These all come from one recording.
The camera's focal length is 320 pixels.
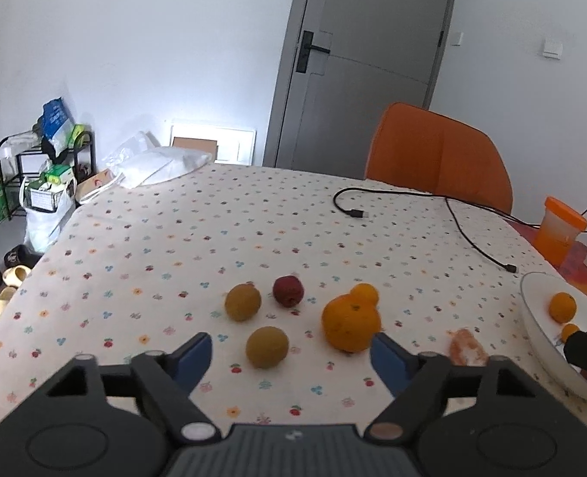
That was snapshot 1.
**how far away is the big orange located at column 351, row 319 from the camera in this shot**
Around 20.5 centimetres.

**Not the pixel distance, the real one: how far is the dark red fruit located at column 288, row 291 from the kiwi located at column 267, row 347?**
Around 6.0 centimetres.

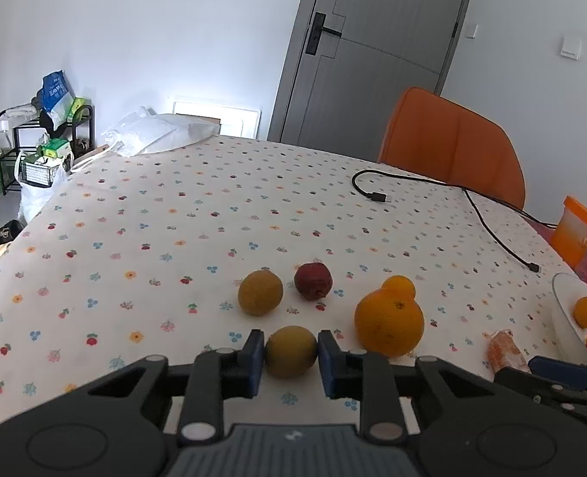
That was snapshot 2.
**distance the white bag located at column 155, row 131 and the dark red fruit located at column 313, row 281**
Around 27.5 centimetres.

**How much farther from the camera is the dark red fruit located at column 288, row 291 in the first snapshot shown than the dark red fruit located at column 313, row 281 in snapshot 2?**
4.0 centimetres.

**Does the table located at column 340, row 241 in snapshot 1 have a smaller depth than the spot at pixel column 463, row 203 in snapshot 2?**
Yes.

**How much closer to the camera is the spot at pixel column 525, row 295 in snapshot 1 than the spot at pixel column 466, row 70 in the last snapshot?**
106.8 centimetres.

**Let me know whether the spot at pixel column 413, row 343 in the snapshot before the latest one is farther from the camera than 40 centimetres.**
No.

